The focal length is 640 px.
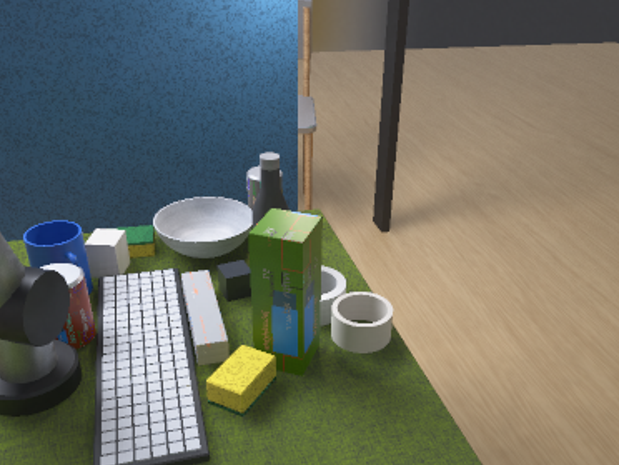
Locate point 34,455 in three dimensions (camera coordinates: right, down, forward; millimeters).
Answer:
(-326, 265, 760)

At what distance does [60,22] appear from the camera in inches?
50.65

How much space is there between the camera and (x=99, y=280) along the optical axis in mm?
1074

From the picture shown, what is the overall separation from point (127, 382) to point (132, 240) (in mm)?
366

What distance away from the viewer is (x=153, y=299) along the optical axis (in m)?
1.03

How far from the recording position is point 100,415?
2.619 feet

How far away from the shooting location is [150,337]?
0.93 meters

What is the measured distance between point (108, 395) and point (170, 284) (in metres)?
0.27

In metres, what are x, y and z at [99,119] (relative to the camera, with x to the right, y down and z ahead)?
(-0.441, -0.234, 1.386)

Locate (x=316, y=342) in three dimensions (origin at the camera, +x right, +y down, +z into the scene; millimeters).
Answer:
(11, 162, 930)

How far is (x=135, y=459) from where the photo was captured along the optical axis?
0.74 m

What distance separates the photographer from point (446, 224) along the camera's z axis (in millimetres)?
2772

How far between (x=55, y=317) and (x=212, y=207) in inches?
19.20

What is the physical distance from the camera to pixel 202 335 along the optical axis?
905mm

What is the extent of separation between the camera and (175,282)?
42.12 inches
